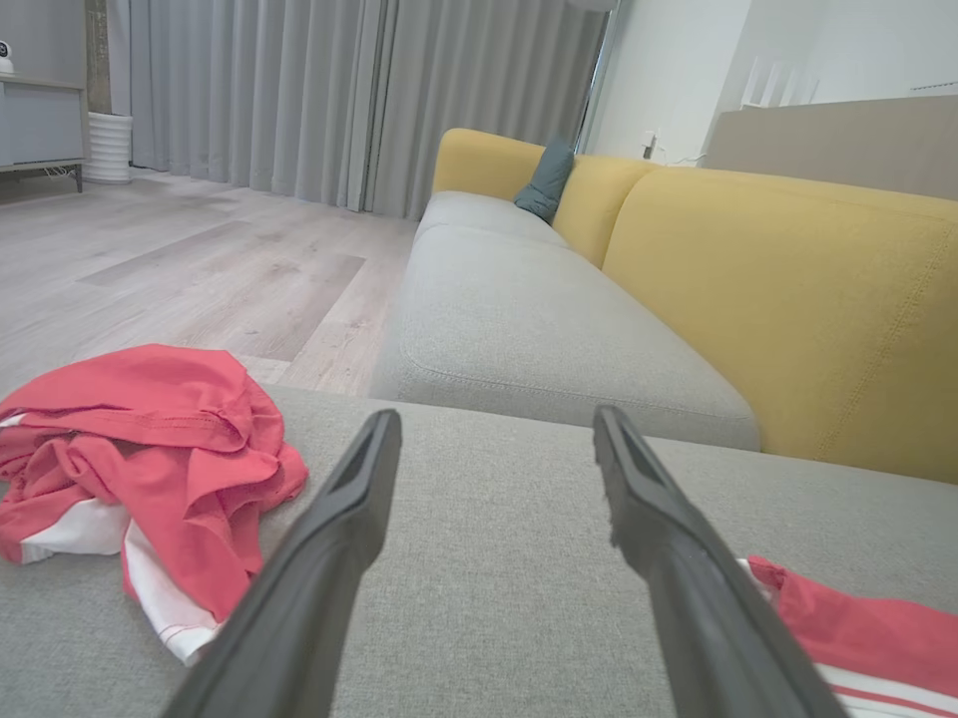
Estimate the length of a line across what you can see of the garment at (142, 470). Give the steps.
Real size ~ 16.3 cm
Opposite edges: (11, 394), (258, 538)
Size in pixels = sqrt((258 - 11)**2 + (538 - 394)**2) = 286 px
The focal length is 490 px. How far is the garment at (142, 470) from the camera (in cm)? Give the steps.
Distance = focal length * real size / size in pixels = 490 * 16.3 / 286 = 27.9 cm
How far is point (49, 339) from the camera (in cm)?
110.2
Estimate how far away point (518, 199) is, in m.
2.446
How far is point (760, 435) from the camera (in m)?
0.761
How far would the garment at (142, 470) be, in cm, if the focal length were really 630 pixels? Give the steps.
Distance = focal length * real size / size in pixels = 630 * 16.3 / 286 = 35.9 cm
